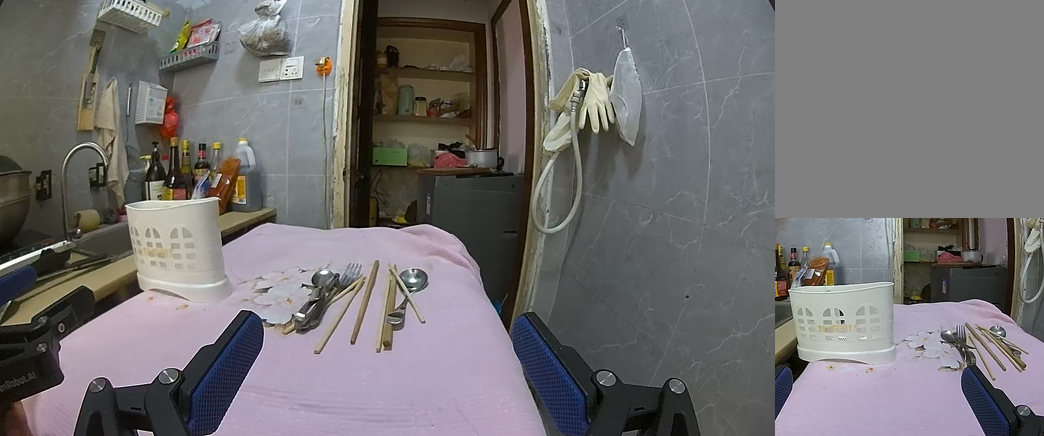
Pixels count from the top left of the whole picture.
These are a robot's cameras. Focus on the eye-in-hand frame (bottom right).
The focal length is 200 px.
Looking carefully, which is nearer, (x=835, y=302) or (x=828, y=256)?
(x=835, y=302)

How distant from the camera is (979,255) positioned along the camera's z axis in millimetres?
1634

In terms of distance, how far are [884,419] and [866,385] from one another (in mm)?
72

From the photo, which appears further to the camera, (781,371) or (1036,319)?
(1036,319)

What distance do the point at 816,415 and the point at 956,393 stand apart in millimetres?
176

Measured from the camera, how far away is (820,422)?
186 millimetres

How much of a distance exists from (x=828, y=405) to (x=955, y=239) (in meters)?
2.33

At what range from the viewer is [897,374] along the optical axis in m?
0.30

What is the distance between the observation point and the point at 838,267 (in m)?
0.86

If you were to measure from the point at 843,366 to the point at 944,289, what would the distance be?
1.24m

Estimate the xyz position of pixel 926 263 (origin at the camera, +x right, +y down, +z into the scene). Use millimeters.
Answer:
(205, -697, 2136)

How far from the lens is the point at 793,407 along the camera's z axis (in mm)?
199

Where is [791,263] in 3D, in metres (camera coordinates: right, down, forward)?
(-0.581, -0.315, 0.840)

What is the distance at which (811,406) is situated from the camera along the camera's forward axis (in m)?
0.21

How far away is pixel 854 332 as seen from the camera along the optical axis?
0.31 m

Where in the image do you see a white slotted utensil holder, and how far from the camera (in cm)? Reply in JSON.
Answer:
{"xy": [843, 321], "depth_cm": 30.1}

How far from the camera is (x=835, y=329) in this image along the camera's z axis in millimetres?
305

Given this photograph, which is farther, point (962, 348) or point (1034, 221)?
point (1034, 221)
